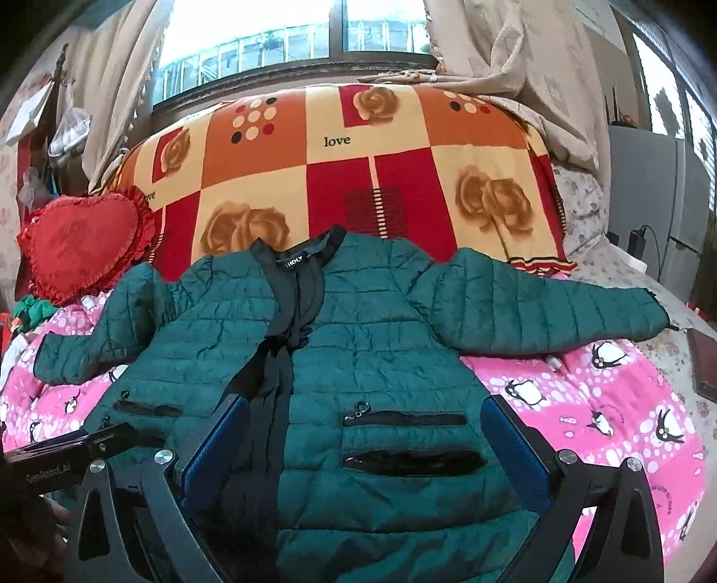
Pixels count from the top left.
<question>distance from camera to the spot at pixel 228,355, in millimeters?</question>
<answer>321 mm</answer>
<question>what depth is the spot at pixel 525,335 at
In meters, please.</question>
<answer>0.344 m</answer>
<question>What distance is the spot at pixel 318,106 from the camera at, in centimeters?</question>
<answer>50.4 cm</answer>
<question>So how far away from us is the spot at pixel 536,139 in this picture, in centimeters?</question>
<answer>47.0 cm</answer>
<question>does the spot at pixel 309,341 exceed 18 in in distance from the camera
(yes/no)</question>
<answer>no</answer>
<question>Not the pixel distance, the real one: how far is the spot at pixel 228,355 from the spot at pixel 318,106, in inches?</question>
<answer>22.5 in</answer>
